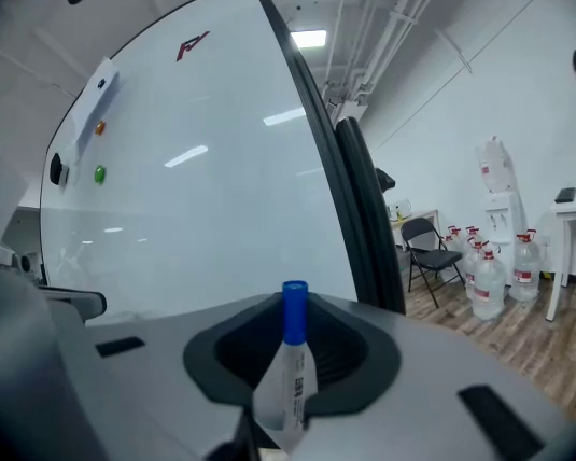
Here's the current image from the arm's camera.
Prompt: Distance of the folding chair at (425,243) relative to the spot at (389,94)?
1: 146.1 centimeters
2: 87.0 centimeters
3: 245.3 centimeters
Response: 3

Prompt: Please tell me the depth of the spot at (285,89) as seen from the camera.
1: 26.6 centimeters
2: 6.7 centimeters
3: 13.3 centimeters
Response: 3

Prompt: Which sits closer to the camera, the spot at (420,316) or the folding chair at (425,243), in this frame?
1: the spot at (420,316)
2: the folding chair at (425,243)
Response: 1

